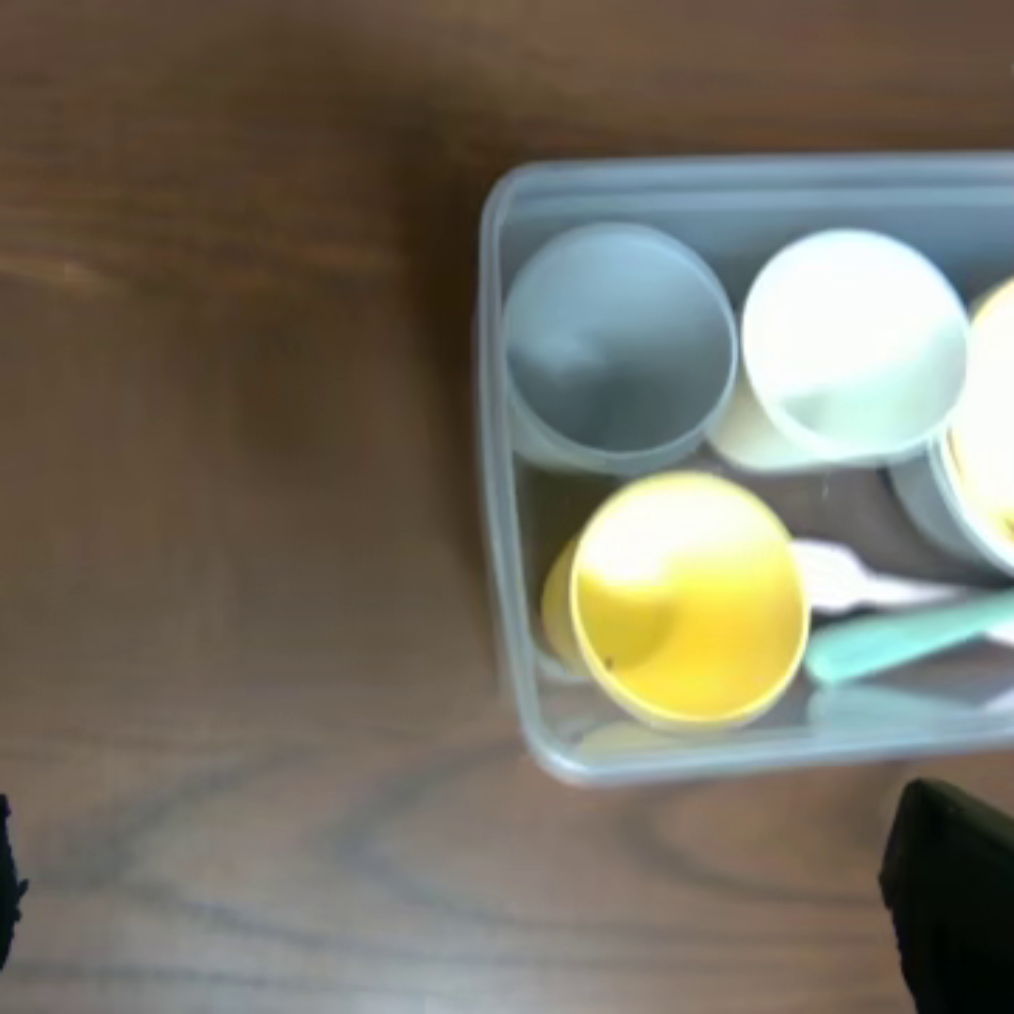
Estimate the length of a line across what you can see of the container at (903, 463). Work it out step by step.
Actual size: about 22.7 cm
Edge pixels: (899, 155), (908, 753)
Size in the image = sqrt((908 - 899)^2 + (753 - 155)^2) = 598 px
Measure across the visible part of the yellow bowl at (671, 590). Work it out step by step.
Actual size: about 7.9 cm
Edge pixels: (588, 524), (789, 678)
Size in the image = sqrt((789 - 588)^2 + (678 - 524)^2) = 253 px
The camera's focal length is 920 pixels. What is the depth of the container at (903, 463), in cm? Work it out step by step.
Depth = focal length * actual size / size in the image = 920 * 22.7 / 598 = 34.9 cm
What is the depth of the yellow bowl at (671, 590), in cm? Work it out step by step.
Depth = focal length * actual size / size in the image = 920 * 7.9 / 253 = 28.7 cm
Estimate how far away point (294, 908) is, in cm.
34.0
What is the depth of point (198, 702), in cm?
34.6
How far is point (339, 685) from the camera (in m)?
0.353
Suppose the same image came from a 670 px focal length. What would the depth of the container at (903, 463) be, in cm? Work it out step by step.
Depth = focal length * actual size / size in the image = 670 * 22.7 / 598 = 25.4 cm
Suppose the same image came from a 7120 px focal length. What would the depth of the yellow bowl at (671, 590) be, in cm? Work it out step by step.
Depth = focal length * actual size / size in the image = 7120 * 7.9 / 253 = 222.3 cm
